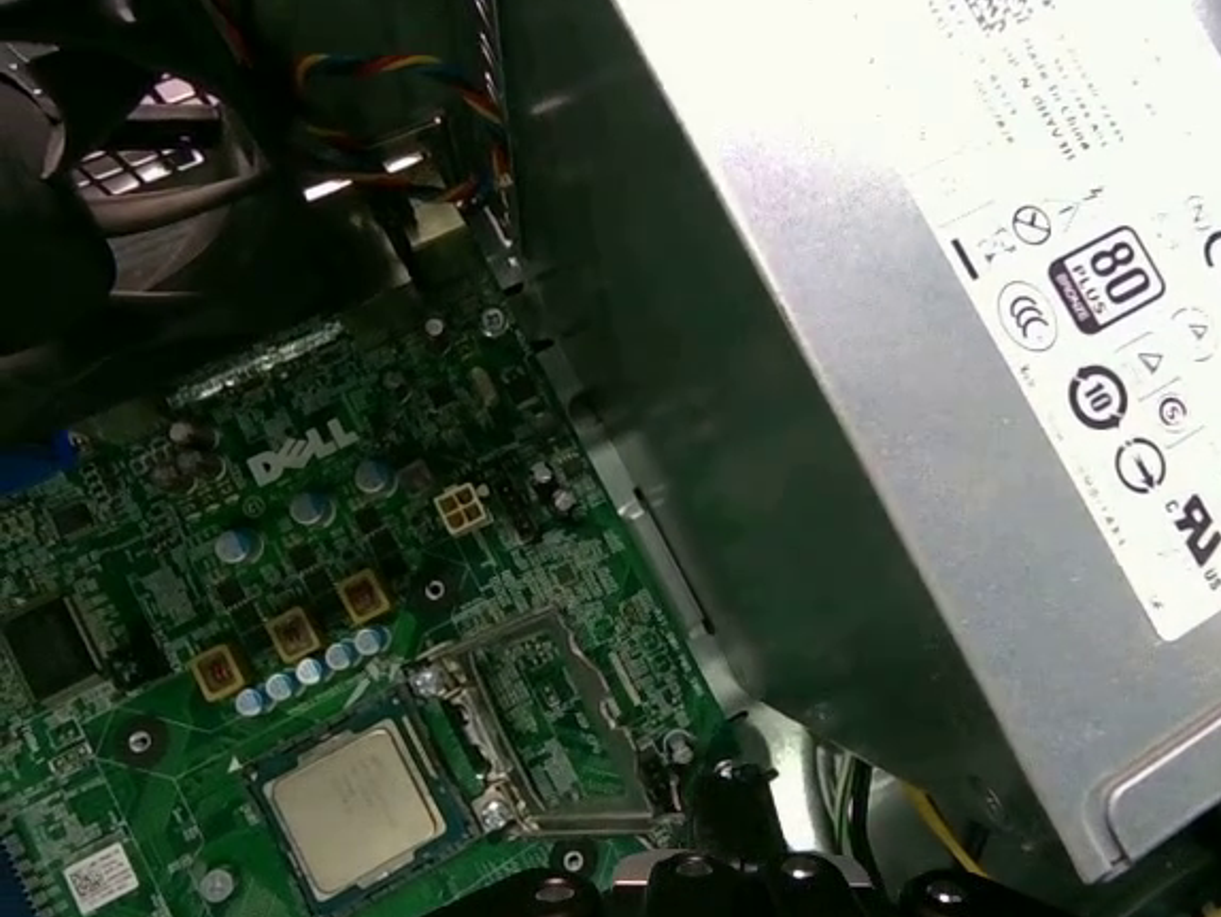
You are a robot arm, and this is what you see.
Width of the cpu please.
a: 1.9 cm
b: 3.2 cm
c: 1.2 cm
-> b: 3.2 cm
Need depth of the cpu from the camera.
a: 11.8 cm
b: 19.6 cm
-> b: 19.6 cm
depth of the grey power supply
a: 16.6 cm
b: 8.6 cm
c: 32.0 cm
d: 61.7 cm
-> b: 8.6 cm
